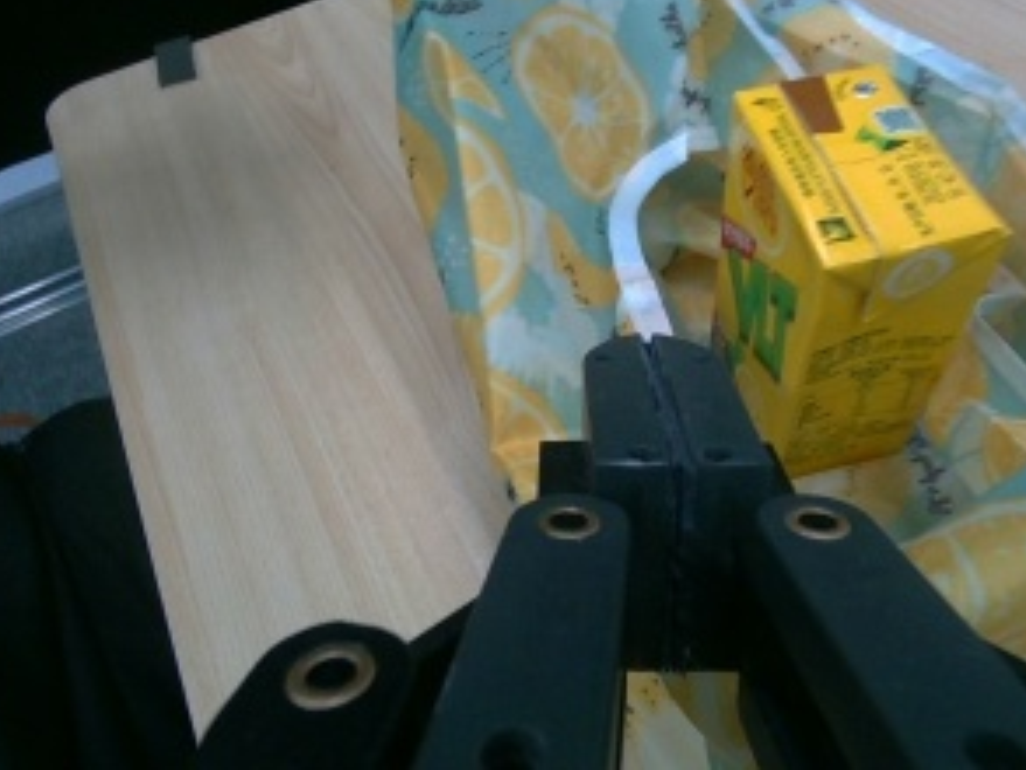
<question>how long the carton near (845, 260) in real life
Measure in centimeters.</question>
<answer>10.6 centimeters.</answer>
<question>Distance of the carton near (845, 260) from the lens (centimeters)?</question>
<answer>15.3 centimeters.</answer>
